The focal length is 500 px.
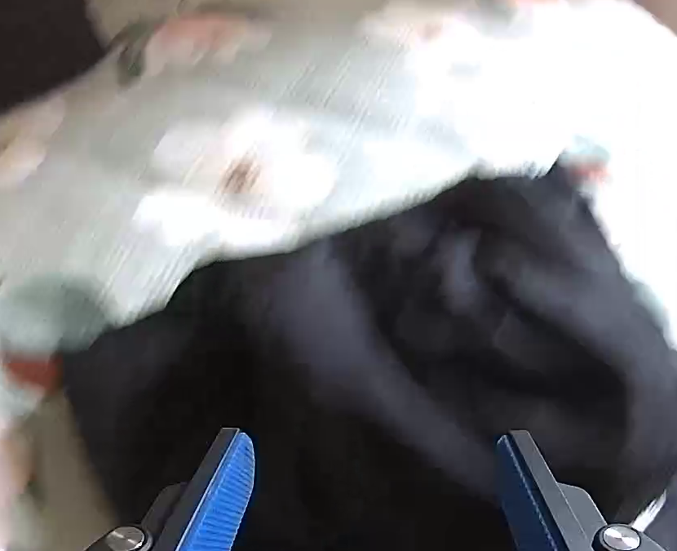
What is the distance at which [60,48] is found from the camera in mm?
544

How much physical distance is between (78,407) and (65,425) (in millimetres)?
45

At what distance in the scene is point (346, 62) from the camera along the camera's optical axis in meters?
0.626

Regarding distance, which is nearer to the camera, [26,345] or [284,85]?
[26,345]

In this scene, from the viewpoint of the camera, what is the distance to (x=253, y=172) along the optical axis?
49.5 centimetres

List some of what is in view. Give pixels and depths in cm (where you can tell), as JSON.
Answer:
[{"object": "pale green floral cover", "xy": [227, 101], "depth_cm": 55.8}, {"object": "large black garment", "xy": [431, 338]}]

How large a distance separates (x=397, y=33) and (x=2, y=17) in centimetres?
57.7

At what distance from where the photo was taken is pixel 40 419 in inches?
13.17

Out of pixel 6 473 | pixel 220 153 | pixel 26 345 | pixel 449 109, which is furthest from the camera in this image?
pixel 449 109

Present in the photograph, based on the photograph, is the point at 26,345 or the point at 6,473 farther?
the point at 26,345

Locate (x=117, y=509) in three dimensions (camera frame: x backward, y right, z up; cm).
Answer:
(-27.7, -14.6, -14.7)

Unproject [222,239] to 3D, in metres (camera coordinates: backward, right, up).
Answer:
(-0.444, -0.105, 0.033)

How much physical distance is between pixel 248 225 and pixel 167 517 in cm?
38.6

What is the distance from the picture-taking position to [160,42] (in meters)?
0.632

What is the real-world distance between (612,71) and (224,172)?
0.678 metres

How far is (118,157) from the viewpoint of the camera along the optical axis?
496 mm

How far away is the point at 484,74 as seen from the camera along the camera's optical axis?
648 millimetres

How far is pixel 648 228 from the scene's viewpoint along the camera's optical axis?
1.678ft
